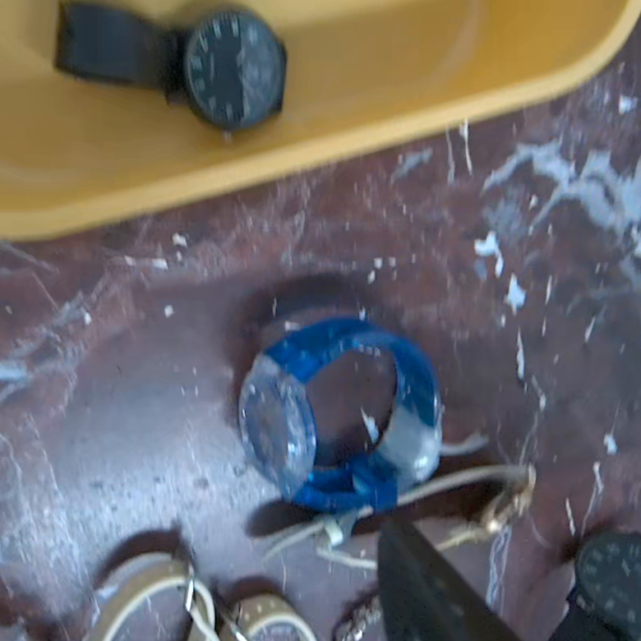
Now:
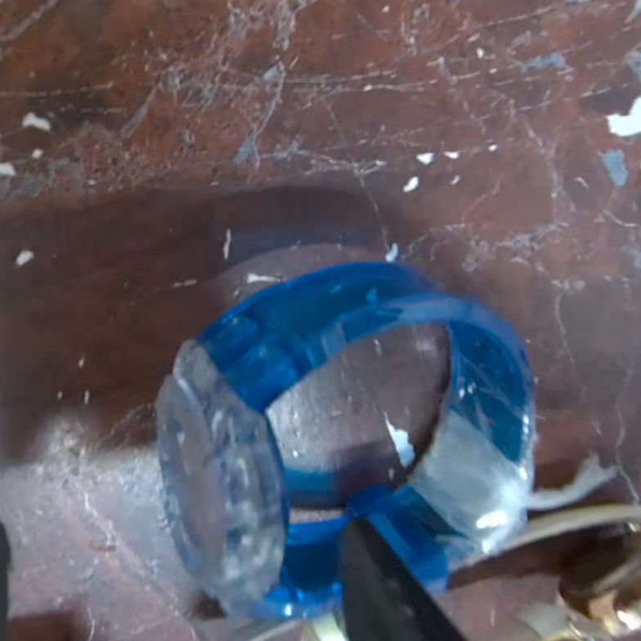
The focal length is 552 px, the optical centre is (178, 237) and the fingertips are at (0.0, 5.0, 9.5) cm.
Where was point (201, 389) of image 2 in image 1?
[271, 375]
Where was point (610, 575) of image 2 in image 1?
[492, 500]
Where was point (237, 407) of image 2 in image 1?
[293, 381]
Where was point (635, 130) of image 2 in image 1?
[489, 250]
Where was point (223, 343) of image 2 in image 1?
[279, 353]
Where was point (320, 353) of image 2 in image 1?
[330, 357]
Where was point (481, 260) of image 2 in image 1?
[411, 319]
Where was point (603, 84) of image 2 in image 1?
[470, 226]
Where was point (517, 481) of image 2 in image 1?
[433, 438]
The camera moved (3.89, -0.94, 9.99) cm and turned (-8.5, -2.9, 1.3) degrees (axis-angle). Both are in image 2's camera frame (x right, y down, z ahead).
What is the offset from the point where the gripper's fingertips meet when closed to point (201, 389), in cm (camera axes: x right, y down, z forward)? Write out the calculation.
Match in image 1: (271, 375)
Lens distortion: small, but non-square pixels can throw off triangulation
Depth ≈ 9.7 cm
Right of the camera ≈ 0.4 cm
Down from the camera ≈ 2.5 cm
From the fingertips = (right, down, depth) - fingertips = (0.4, 2.5, 9.7) - (0.0, 5.0, 9.5) = (0.4, -2.5, 0.2) cm
Between the fingers? no
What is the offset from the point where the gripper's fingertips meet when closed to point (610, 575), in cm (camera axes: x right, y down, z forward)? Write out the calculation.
Match in image 1: (492, 500)
Lens distortion: small
Corrected for the turn = (492, 500) rotated by (8.5, 2.9, -1.3) degrees = (516, 405)
Shift in y = 405 - 575 = -170 px
Pixels from centre = 405 - 237 = 168 px
Depth = (focal length × move down - pixels from centre × move ahead) / shift = (552 × (-0.94) - 168 × 9.99) / (-170) = (-518.88 - 1678.32) / (-170) = -2197.2 / (-170) = 12.9 cm
Right of the camera ≈ 10.1 cm
Down from the camera ≈ 7.4 cm
From the fingertips = (right, down, depth) - fingertips = (10.1, 7.4, 12.9) - (0.0, 5.0, 9.5) = (10.1, 2.4, 3.4) cm
Between the fingers? no
